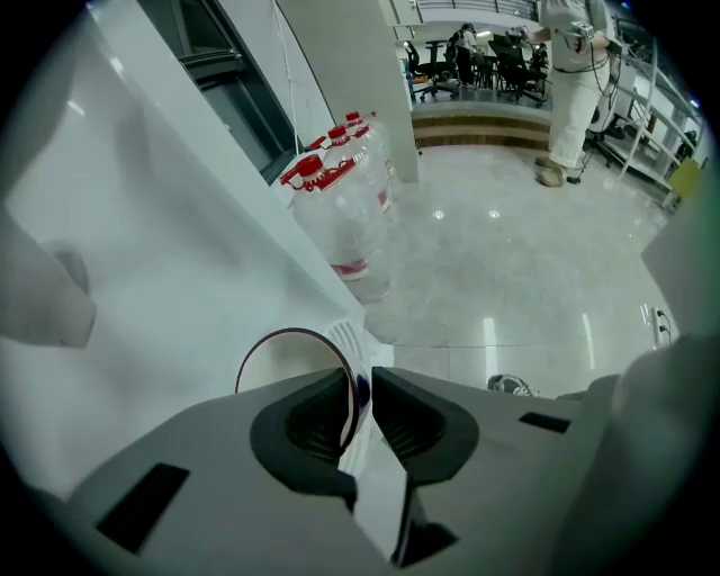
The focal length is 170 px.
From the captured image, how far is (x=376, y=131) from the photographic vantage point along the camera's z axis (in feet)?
2.313

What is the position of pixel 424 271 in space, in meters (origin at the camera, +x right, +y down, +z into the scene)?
(0.284, -0.064, 0.732)

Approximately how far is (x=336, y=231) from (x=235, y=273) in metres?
0.373

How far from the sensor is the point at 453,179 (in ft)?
3.283

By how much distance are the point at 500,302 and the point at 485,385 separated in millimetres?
324

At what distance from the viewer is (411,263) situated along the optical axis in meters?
0.772

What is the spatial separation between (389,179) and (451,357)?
3.234 ft

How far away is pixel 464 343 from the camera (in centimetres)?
54.2

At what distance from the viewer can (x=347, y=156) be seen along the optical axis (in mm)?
552

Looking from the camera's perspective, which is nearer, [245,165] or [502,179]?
[245,165]

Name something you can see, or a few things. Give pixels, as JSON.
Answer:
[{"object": "slatted drip tray", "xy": [340, 335]}, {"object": "cup", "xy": [286, 358]}]

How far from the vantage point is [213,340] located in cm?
8.3

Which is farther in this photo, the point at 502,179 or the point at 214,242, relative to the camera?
the point at 502,179

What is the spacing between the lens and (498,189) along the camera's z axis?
0.843 m

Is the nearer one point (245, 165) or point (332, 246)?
point (245, 165)

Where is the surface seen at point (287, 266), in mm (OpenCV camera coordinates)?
(-55, -15, 120)

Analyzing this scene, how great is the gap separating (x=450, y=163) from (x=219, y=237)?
1645 mm

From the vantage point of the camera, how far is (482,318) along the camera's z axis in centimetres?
56.1
